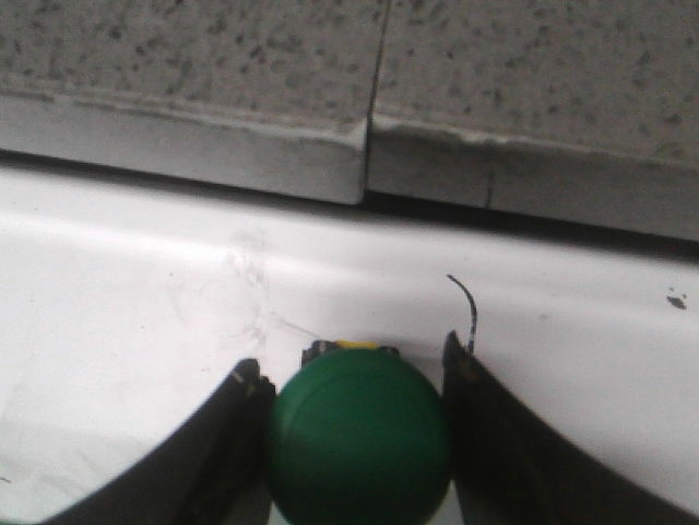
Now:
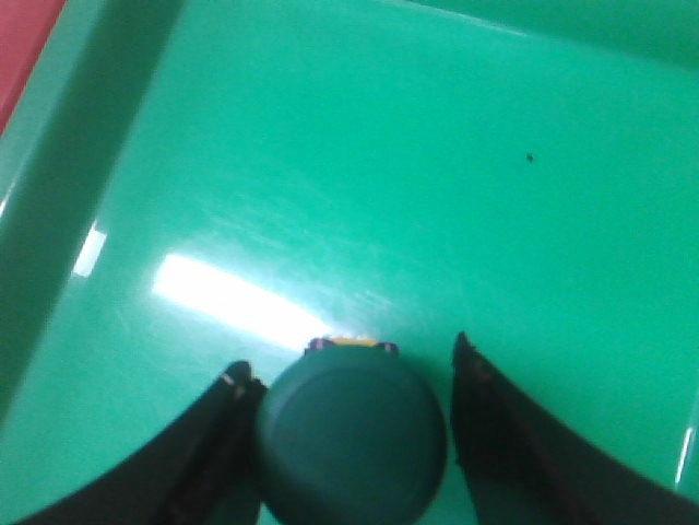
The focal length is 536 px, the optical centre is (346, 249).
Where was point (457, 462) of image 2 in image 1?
on the gripper
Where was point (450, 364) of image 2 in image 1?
on the gripper
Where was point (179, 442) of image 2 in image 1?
on the gripper
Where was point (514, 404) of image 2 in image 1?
on the gripper
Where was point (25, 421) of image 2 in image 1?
out of view
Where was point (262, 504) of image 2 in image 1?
on the gripper
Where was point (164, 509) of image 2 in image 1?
on the gripper
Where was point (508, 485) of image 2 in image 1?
on the gripper
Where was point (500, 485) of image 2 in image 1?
on the gripper
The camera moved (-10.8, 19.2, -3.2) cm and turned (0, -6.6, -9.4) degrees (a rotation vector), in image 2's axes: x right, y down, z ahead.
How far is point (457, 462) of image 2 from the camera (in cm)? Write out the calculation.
Match in image 1: it moves with the camera, so can't triangulate
Estimated depth ~ 9.4 cm
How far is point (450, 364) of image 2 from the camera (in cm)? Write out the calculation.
Match in image 1: it moves with the camera, so can't triangulate
Estimated depth ~ 10.6 cm
